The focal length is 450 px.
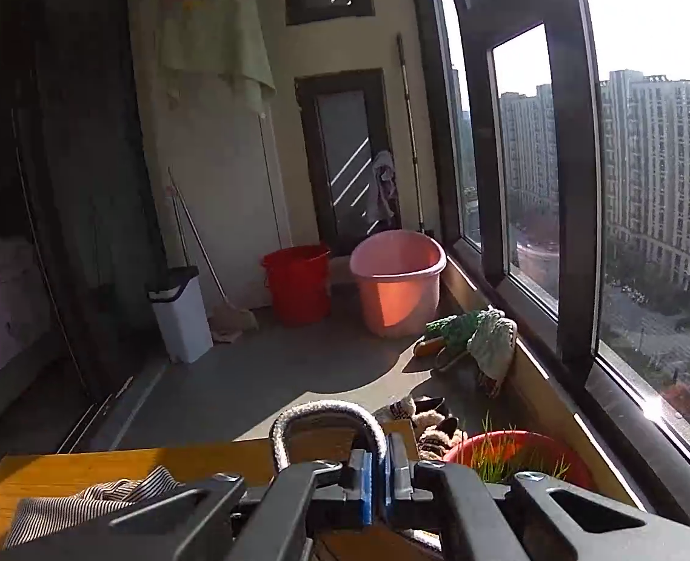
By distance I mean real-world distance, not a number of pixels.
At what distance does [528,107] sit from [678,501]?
1.18 m

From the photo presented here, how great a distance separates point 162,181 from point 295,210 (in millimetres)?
738

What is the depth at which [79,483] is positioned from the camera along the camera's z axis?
44.1 centimetres

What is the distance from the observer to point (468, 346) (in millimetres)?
1436

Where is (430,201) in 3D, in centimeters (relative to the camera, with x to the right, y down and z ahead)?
(45.0, -42.5, 235.8)

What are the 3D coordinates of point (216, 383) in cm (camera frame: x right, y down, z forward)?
(-53.3, 41.0, 176.8)

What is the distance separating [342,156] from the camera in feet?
7.66

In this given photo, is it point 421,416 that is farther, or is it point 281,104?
point 281,104

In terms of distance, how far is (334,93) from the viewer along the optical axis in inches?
87.33

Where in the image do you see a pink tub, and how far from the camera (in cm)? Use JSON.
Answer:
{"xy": [398, 282], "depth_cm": 181.6}

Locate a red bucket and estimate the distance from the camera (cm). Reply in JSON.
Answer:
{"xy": [298, 282], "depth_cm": 210.8}

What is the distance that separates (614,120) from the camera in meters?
0.82

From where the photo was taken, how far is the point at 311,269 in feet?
6.93

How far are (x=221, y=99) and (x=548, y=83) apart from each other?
163.6cm

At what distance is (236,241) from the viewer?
92.81 inches

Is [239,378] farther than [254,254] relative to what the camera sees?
No

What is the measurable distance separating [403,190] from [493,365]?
1278 millimetres

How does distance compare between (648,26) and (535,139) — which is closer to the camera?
(648,26)

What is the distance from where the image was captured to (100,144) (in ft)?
6.64
